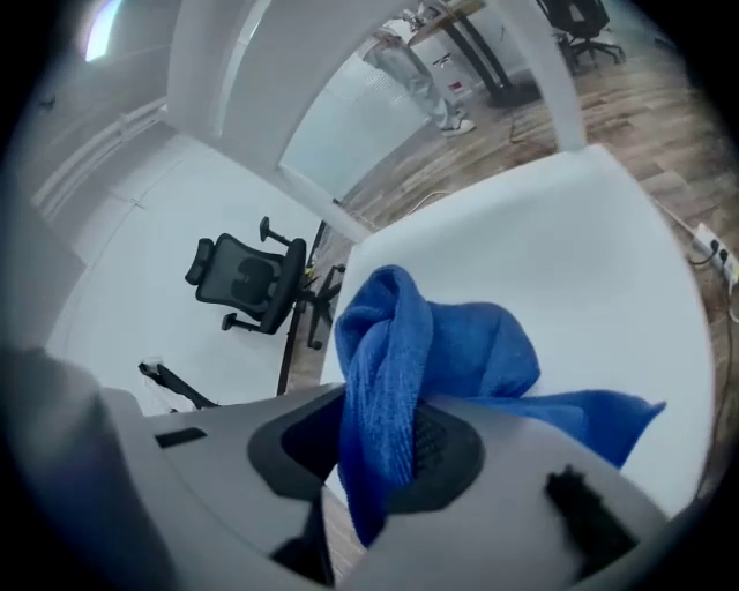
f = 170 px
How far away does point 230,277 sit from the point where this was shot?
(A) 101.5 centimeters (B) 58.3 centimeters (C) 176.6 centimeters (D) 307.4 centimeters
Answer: A
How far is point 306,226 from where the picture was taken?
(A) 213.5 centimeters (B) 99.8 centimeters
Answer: A
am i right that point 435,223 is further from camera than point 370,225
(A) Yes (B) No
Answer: B
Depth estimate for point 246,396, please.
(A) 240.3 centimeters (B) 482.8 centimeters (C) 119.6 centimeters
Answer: C
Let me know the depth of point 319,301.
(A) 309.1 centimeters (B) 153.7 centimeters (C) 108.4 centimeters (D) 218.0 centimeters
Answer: C
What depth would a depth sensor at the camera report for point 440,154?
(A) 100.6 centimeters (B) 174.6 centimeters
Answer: A
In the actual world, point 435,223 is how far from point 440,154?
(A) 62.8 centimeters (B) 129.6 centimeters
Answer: B
